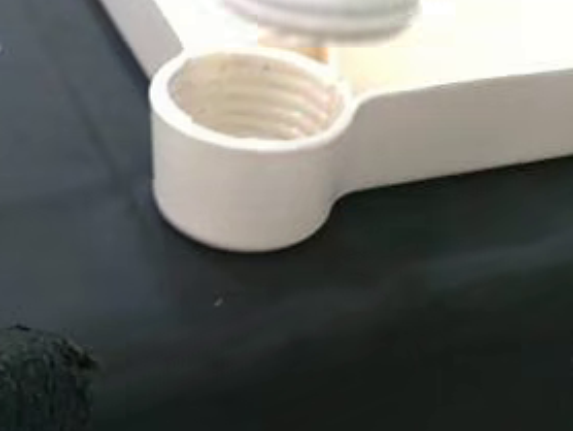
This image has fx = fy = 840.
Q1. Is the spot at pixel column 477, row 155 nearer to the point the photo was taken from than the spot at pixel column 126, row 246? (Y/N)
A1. N

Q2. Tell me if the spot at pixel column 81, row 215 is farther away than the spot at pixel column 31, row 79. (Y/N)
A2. N

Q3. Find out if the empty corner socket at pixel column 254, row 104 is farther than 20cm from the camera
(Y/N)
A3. Y

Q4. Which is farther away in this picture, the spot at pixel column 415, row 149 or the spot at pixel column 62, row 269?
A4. spot at pixel column 415, row 149

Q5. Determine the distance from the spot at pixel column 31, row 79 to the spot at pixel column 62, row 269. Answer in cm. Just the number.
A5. 11.9

